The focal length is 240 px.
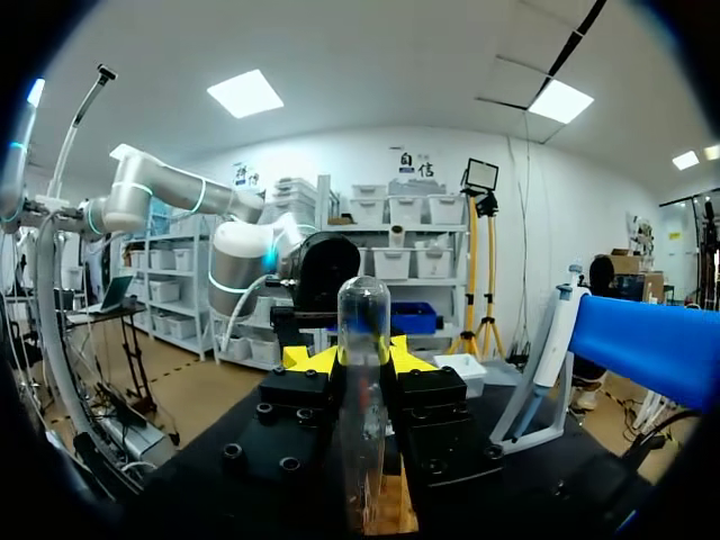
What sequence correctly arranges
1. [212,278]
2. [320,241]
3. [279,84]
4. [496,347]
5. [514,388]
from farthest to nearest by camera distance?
1. [496,347]
2. [279,84]
3. [514,388]
4. [212,278]
5. [320,241]

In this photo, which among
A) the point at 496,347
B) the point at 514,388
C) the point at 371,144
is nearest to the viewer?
the point at 514,388

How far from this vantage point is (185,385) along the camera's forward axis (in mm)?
1410

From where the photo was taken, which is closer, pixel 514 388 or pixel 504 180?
pixel 514 388

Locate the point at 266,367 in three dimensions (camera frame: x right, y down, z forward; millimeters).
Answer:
(-920, 977, 1926)

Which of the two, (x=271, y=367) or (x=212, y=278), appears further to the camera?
(x=271, y=367)

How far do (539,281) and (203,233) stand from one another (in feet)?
12.161

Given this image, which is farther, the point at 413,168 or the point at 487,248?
the point at 413,168

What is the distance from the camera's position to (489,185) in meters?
1.553

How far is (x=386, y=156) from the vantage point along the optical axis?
2357 millimetres

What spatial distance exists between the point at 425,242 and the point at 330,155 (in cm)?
150.3

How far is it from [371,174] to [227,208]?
1.982 meters

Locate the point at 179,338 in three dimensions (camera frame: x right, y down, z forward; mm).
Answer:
(-2242, 914, 2116)

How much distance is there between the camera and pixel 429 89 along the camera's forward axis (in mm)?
1658

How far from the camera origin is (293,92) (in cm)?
172.1

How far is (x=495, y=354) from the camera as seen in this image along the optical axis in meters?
2.064

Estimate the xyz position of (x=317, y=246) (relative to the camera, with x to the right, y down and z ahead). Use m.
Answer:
(-0.049, -0.017, 0.247)

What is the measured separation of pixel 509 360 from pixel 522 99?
266.8 cm

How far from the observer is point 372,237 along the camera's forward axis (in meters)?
2.211

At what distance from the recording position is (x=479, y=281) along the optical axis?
7.071ft

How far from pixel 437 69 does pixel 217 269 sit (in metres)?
2.057

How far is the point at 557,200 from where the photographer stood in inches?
82.14

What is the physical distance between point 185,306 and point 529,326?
12.960ft
